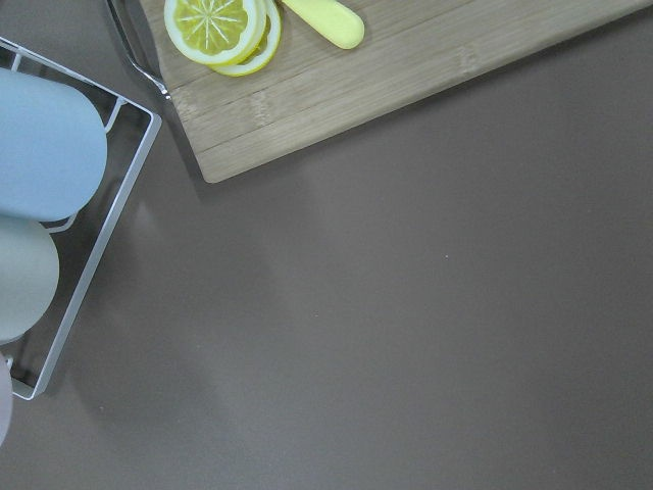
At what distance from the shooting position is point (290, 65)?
0.996 feet

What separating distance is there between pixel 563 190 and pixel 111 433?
0.368 m

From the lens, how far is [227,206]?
33.4cm

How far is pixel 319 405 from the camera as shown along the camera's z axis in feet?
1.125

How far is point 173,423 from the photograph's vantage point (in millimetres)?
351

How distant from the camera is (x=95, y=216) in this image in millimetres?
338

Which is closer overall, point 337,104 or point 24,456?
point 337,104

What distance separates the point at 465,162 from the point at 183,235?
202 millimetres

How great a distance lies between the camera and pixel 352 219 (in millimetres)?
329

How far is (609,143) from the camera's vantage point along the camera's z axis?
313mm

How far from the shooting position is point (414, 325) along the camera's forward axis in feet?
1.093

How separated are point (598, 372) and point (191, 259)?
0.969 feet

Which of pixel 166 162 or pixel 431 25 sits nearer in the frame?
pixel 431 25

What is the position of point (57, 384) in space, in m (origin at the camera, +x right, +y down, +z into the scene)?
(-0.202, 0.102, 0.355)

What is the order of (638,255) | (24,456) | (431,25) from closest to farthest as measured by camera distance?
(431,25)
(638,255)
(24,456)

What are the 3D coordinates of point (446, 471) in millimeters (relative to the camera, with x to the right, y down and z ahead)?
(86, 161, 341)

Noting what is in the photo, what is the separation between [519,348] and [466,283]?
0.059 metres

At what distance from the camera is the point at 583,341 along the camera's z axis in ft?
1.071

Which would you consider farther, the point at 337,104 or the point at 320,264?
the point at 320,264

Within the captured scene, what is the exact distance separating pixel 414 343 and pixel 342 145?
147mm

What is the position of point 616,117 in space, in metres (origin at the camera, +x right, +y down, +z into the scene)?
(0.191, -0.086, 0.311)

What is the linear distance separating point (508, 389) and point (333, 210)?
176mm

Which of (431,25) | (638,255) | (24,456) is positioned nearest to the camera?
(431,25)
